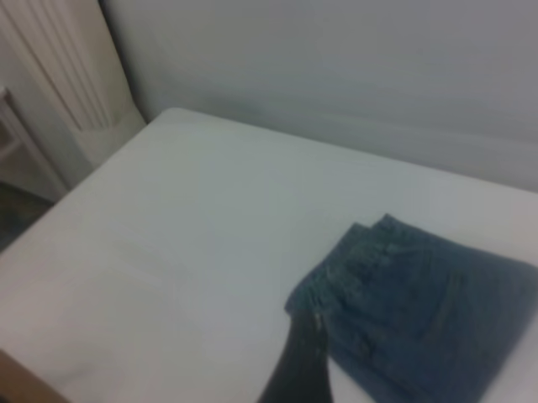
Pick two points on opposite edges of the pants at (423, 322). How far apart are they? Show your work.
True span ~ 27.4 cm
Edge pixels: (302, 280), (509, 353)
Apparent span = sqrt((509 - 302)**2 + (353 - 280)**2) = 219 px
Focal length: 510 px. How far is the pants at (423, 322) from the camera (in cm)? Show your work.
Distance = focal length * true span / apparent span = 510 * 27.4 / 219 = 63.8 cm
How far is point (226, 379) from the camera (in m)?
0.673
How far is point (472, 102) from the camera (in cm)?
81.5
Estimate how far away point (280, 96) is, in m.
1.043
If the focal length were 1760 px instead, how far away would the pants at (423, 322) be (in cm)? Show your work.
Distance = focal length * true span / apparent span = 1760 * 27.4 / 219 = 220.2 cm
